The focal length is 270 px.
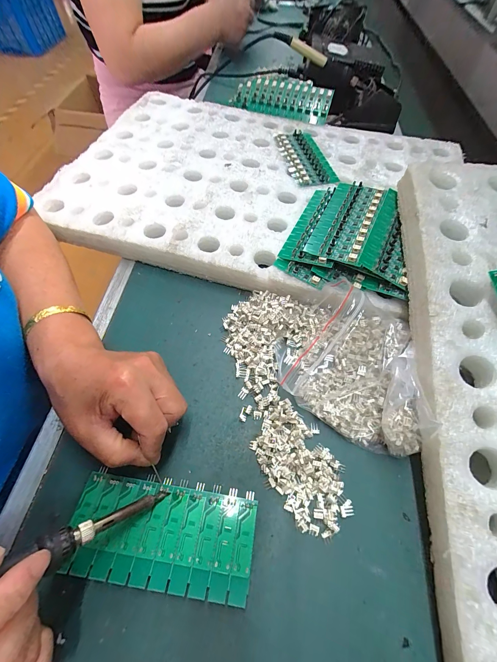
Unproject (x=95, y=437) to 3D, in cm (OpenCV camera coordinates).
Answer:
(-11.1, 7.8, 20.1)

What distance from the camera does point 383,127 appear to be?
50.2cm

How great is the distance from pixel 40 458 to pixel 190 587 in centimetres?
16.1

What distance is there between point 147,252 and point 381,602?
0.386 metres

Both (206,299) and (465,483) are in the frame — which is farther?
(206,299)

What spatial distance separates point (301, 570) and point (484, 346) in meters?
0.228

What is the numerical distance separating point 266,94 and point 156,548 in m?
0.647

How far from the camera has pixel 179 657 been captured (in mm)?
183

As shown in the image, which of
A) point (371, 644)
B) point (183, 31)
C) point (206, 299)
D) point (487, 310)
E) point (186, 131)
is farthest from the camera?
point (183, 31)

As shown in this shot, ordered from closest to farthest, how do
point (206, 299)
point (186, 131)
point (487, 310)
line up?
point (487, 310), point (206, 299), point (186, 131)

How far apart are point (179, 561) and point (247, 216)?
35.6cm

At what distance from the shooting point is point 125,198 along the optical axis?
0.365 m

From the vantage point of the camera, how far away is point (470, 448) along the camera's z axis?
20.1cm

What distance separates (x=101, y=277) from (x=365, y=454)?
450 millimetres

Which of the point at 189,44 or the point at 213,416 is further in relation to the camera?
the point at 189,44

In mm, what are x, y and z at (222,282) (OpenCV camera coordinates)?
(-32, -59, 335)

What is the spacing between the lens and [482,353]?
22.3 cm

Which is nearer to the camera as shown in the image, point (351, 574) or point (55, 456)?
point (351, 574)

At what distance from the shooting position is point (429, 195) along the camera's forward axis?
284 millimetres

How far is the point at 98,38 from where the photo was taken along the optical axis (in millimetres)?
578

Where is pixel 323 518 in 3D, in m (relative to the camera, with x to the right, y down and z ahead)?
(0.060, 0.151, 0.221)

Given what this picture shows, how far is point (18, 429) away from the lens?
0.250m

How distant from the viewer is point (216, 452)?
24.7 centimetres
